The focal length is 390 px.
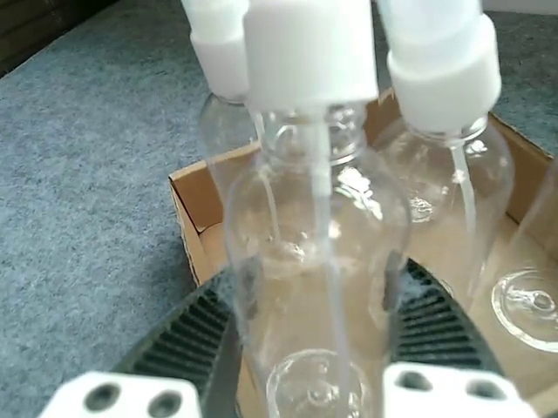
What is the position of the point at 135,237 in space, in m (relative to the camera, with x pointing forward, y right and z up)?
(0.243, -0.088, -0.018)

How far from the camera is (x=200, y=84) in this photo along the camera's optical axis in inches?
13.79

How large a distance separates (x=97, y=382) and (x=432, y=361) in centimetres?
6.9

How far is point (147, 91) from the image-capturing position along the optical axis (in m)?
0.36

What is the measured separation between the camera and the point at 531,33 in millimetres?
327

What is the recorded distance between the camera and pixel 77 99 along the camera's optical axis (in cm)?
36.4

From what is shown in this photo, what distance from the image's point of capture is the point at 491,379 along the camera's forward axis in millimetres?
77

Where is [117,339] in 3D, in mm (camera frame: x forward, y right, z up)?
(199, -81, -66)

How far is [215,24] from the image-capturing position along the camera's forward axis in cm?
11.6

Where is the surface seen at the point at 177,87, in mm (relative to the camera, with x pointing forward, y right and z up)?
(353, -90, 108)

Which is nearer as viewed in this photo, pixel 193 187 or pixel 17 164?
pixel 193 187

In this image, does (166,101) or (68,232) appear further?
(166,101)

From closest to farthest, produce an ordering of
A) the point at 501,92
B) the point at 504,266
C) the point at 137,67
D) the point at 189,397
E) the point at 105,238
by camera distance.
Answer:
the point at 189,397 < the point at 504,266 < the point at 105,238 < the point at 501,92 < the point at 137,67

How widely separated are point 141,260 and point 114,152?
0.369 feet

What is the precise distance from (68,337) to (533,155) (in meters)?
0.24

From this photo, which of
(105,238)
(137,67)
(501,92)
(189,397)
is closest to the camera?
(189,397)

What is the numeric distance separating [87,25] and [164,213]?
0.35 meters

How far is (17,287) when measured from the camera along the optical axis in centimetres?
22.9

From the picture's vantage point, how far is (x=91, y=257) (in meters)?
0.24

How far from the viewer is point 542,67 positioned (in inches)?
11.63

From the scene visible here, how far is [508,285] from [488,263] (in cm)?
1.3

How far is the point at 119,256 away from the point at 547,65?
0.33 m
